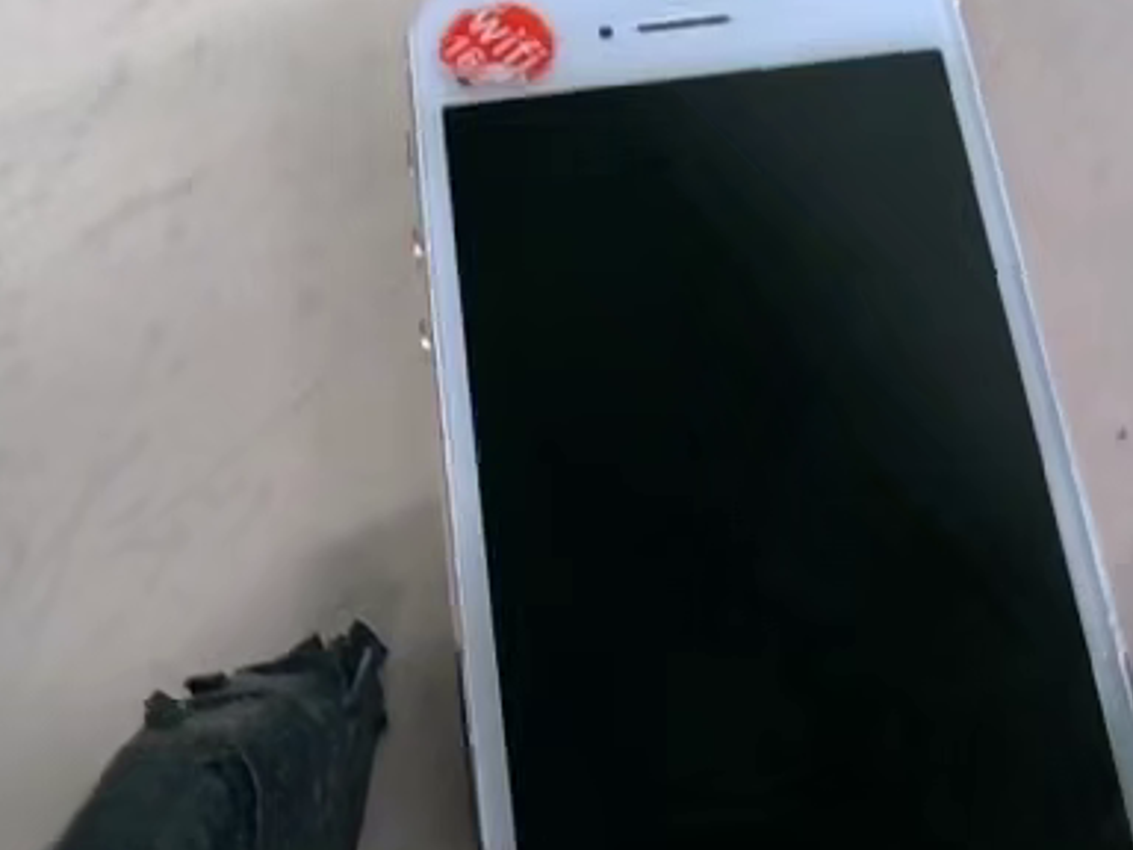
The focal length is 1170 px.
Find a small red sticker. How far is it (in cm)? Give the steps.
Location: (500, 42)
Edge pixels: (444, 41), (553, 41)
Span in the image = 553 − 444 = 109 px
Actual span ≈ 1.2 cm
Depth = focal length × actual span / span in the image = 1170 × 1.2 / 109 = 12.9 cm
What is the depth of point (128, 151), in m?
0.129
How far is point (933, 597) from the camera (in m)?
0.095
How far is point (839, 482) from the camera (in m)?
0.097
